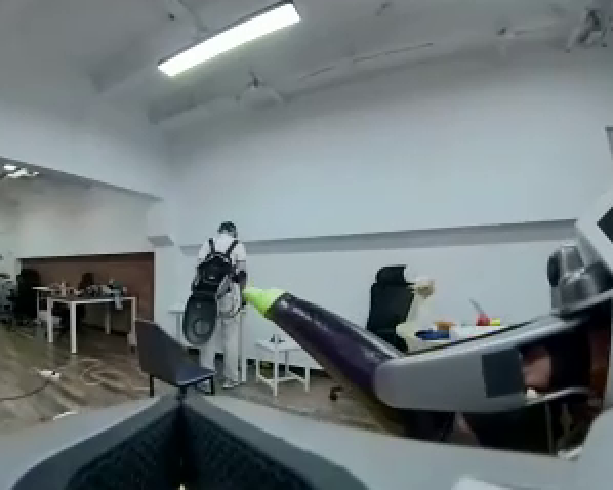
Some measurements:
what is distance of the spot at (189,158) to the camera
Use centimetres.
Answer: 396.8 centimetres.
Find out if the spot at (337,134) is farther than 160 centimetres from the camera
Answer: Yes.
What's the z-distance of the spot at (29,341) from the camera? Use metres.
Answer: 3.219 metres.
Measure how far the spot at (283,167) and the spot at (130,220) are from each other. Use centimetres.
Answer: 274.2 centimetres.
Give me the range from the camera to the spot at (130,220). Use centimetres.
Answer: 444.3 centimetres.
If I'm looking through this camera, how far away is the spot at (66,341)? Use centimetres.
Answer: 361.5 centimetres.
